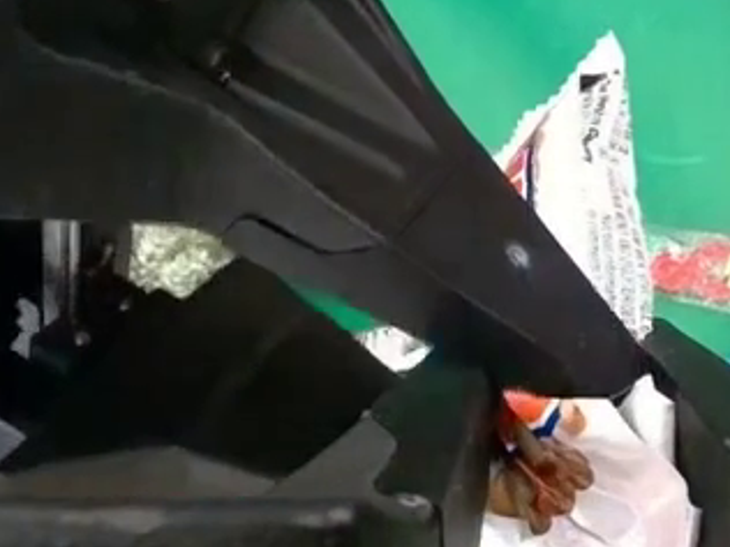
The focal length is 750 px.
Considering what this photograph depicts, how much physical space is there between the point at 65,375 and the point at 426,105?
76mm

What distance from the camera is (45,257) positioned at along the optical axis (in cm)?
12.8

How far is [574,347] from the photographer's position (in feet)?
0.293

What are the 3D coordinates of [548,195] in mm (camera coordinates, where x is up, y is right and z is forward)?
(11, 26, 103)

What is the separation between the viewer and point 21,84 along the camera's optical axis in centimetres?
7.9

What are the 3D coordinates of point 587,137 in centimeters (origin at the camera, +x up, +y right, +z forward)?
(2.0, 3.2, 10.3)

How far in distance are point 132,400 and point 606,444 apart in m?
0.077

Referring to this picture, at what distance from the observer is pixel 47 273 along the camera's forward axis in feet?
0.427

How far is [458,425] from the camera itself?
0.245 ft

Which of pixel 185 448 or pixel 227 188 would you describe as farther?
pixel 185 448

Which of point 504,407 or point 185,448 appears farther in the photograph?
point 185,448

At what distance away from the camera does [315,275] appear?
93 mm

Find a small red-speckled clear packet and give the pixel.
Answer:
(717,266)

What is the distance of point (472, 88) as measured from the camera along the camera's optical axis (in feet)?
1.514

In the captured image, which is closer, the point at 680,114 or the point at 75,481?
the point at 75,481

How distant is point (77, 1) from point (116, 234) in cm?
5.7

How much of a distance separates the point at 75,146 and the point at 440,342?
47mm

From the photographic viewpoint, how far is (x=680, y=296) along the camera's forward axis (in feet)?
1.059
